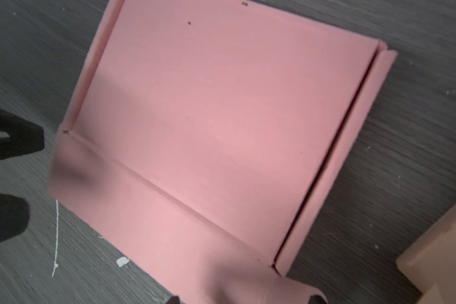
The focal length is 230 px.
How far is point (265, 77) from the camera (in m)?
0.109
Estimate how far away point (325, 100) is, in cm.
10.1
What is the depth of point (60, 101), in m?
0.205
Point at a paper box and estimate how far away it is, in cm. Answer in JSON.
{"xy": [225, 92], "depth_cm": 11.5}
